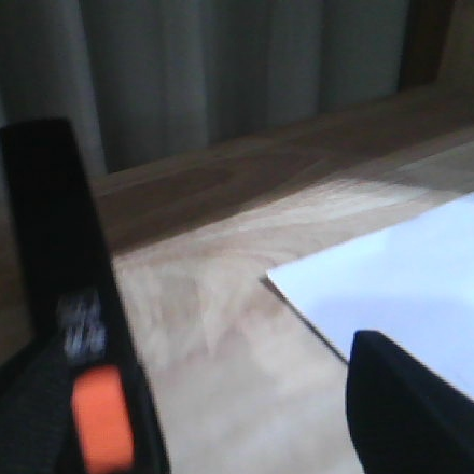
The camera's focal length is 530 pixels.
How far off is the paper at (460, 280) from whoever took this picture?
Answer:
0.297 m
Along the approach direction, how far is the stapler at (82, 357) past the fingertips?
Answer:
0.074 m
Sideways, where's the paper at (460, 280) compared to the fingertips?
Answer:
Right by 0.144 m
Operator check: the stapler at (82, 357) left or right of TCP?
Answer:
Left
